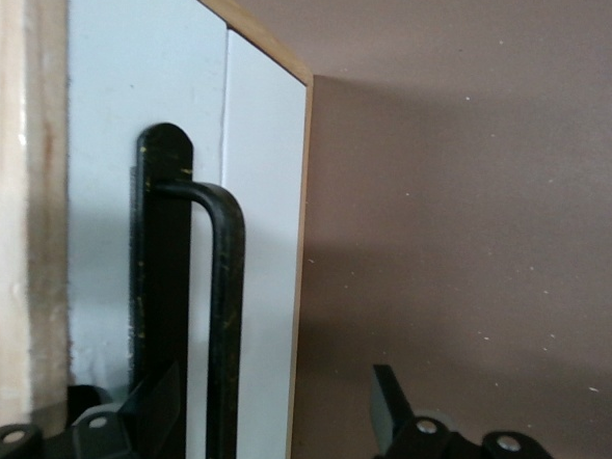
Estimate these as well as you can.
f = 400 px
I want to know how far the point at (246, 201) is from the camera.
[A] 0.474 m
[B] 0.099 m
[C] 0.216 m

[C]

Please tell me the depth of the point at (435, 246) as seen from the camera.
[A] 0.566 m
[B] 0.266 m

[B]

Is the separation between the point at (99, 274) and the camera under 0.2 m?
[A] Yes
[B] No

[A]

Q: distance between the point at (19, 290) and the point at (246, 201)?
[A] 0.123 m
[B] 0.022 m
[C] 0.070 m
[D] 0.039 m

[A]

